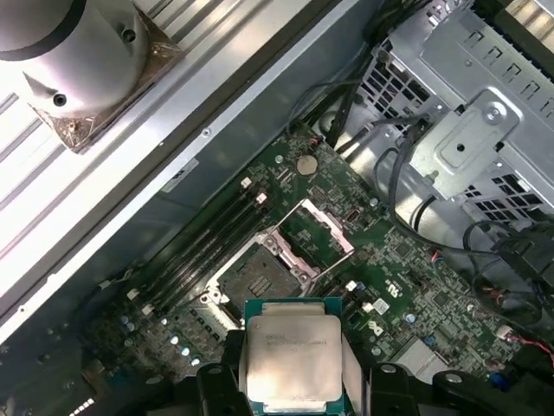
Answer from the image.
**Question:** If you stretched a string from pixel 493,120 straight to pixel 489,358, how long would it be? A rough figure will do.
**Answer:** 22 cm.

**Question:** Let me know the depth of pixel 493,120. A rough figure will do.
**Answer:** 25 cm.

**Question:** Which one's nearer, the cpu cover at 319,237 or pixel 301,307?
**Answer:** Pixel 301,307.

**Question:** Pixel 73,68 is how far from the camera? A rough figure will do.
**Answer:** 30 cm.

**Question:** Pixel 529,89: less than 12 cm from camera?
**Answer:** No.

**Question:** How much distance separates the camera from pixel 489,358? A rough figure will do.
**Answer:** 32 cm.

